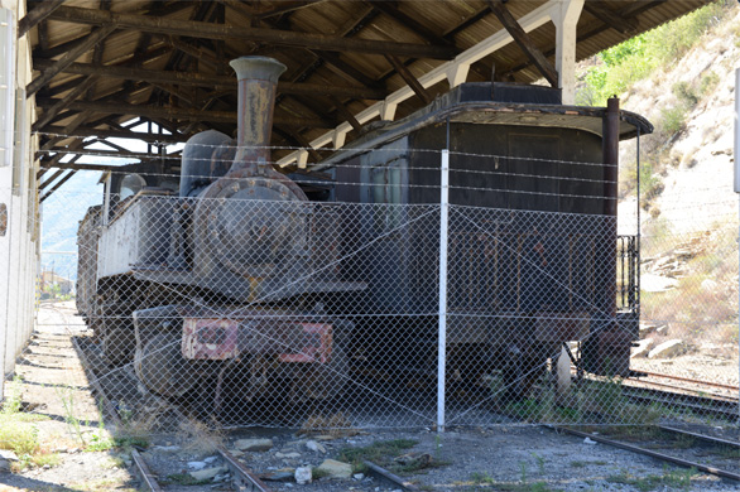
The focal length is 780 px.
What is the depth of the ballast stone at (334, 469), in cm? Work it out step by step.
Endpoints: (318, 465), (352, 473)
Physical size ~ 27.5 cm
Size in the image = sqrt((352 - 318)**2 + (473 - 465)**2) = 35 px
Distance = focal length * physical size / size in the image = 780 * 27.5 / 35 = 612.9 cm
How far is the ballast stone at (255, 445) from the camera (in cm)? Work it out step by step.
Endpoints: (233, 445), (273, 444)
Physical size ~ 35.6 cm
Size in the image = sqrt((273 - 233)**2 + (445 - 444)**2) = 40 px
Distance = focal length * physical size / size in the image = 780 * 35.6 / 40 = 694.2 cm
